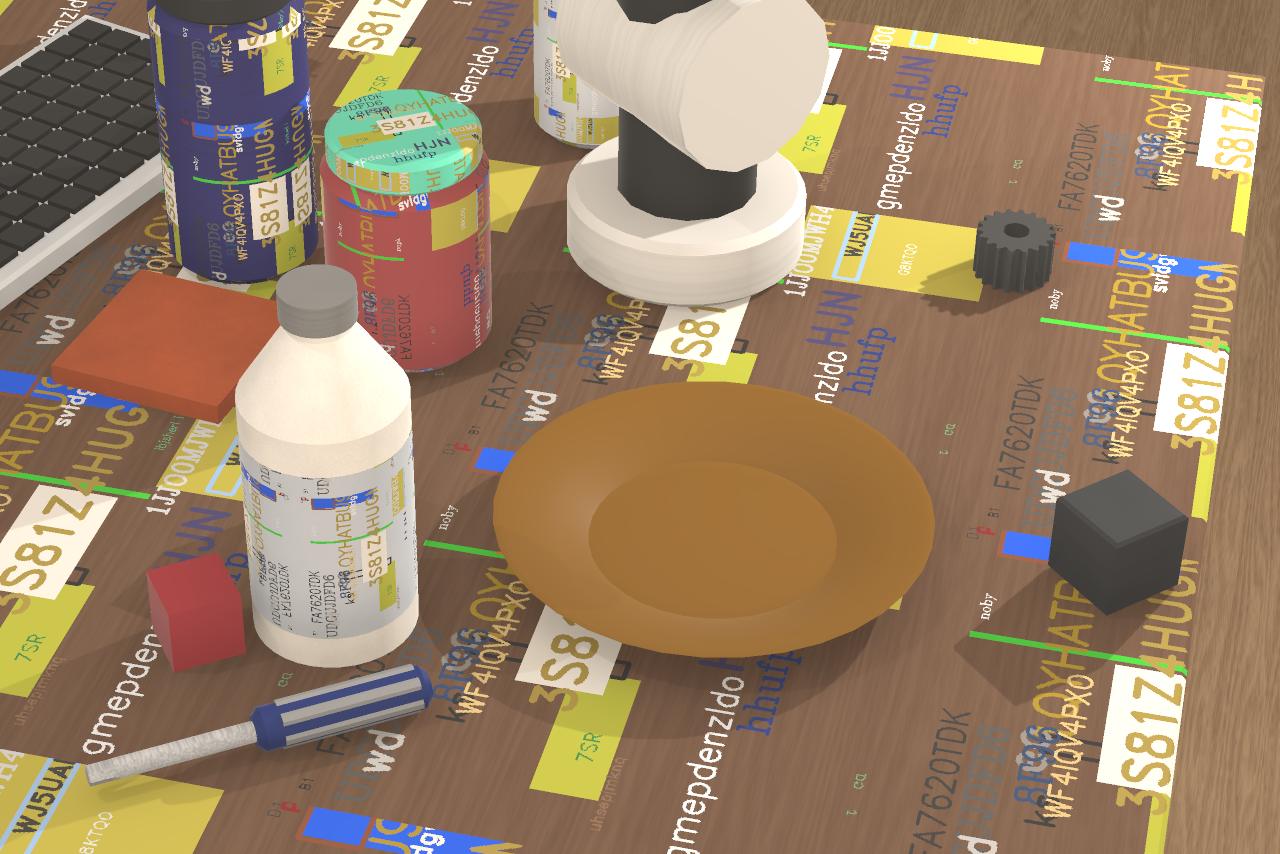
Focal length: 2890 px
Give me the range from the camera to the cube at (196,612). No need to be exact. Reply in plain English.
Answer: Depth: 4 ft.
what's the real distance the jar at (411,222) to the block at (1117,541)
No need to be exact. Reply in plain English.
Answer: They're about 1 ft apart.
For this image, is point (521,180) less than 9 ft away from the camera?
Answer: yes
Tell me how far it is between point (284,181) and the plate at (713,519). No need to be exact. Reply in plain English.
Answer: I get 1 ft.
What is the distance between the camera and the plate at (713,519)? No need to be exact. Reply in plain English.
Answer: Close to 4 ft.
